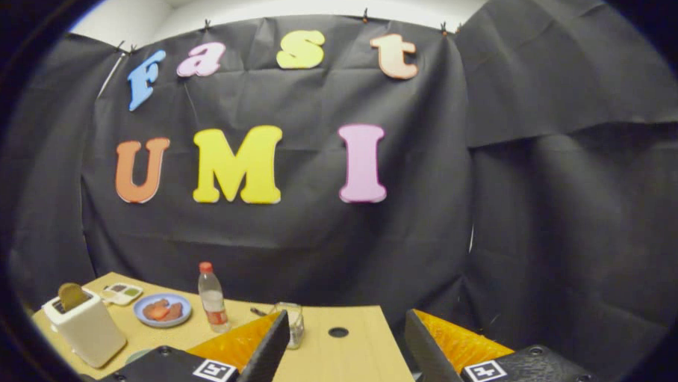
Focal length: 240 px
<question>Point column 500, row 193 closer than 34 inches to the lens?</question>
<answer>yes</answer>
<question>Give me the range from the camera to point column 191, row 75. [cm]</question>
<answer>80.3 centimetres</answer>
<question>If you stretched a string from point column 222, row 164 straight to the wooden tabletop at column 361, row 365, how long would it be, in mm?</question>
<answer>861 millimetres</answer>
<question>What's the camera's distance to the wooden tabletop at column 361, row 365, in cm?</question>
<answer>39.5 centimetres</answer>
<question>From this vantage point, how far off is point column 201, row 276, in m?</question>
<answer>0.491 metres</answer>
